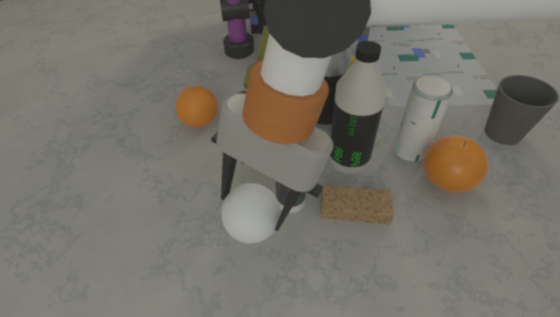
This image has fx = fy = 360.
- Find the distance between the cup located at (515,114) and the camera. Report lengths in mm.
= 557
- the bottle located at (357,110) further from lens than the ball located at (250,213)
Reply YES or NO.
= YES
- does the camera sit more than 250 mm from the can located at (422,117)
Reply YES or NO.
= YES
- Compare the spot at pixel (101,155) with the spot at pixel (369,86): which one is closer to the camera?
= spot at pixel (369,86)
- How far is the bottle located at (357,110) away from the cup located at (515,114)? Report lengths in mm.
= 263
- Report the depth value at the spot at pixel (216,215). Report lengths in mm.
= 527
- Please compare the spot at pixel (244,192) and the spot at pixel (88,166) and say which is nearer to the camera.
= spot at pixel (244,192)
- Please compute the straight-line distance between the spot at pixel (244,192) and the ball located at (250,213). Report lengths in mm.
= 25
